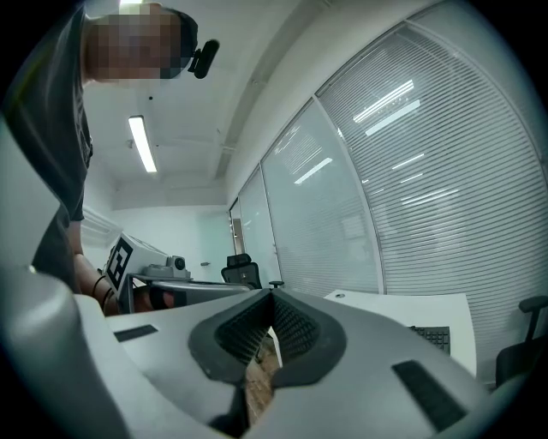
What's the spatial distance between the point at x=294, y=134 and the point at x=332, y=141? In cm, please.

Approx. 47.3 cm.

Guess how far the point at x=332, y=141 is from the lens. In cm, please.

Approx. 80.6 cm.

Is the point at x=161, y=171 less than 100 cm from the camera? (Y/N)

N.

